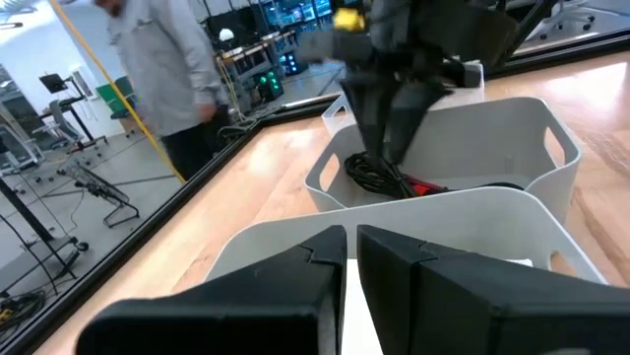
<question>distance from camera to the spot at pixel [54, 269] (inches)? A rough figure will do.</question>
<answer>about 91 in</answer>
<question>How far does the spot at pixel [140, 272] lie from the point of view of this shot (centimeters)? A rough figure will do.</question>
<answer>about 39 cm</answer>
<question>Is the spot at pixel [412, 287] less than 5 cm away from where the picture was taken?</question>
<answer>no</answer>
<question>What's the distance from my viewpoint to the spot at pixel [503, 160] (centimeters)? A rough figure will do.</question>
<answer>about 33 cm</answer>
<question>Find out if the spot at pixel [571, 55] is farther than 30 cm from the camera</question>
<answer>yes</answer>
